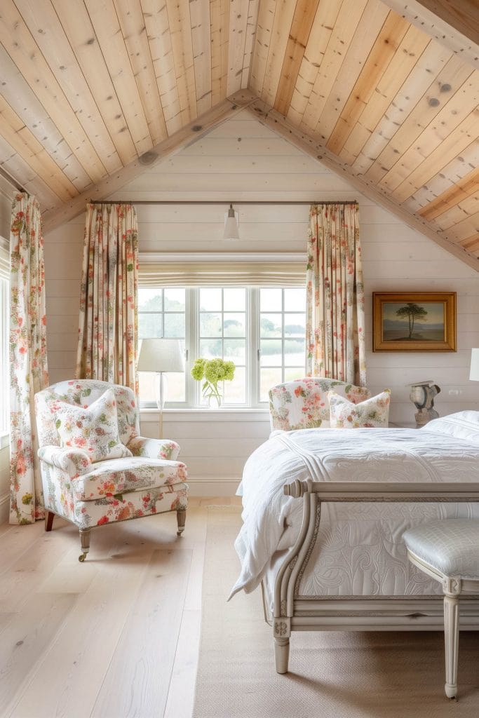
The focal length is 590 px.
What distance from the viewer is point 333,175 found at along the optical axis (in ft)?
16.8

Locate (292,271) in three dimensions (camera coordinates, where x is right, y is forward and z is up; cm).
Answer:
(46, 512, 76)

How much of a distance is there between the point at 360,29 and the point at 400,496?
2747 mm

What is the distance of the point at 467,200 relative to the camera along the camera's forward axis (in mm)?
4328

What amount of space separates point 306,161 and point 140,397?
254 centimetres

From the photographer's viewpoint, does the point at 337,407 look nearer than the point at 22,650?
No

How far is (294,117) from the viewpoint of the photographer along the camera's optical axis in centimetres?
491

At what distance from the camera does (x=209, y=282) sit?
16.8ft

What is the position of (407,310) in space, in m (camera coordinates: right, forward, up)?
(1.45, 5.05, 0.42)

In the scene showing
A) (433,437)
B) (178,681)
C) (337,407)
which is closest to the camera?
(178,681)

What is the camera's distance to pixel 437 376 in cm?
509

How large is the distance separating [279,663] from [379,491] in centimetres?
76

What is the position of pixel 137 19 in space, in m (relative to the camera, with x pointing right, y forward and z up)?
(-0.58, 3.31, 1.92)

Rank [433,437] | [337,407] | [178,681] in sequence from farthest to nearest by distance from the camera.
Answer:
1. [337,407]
2. [433,437]
3. [178,681]

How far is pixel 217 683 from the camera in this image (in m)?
2.12

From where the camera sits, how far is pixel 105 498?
3477mm

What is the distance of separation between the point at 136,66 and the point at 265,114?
161 centimetres

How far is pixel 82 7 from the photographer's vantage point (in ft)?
9.70

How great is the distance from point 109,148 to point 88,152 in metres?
0.21

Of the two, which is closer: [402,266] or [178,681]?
[178,681]

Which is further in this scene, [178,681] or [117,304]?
[117,304]

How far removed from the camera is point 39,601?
2.81 meters

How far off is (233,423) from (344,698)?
3.12m
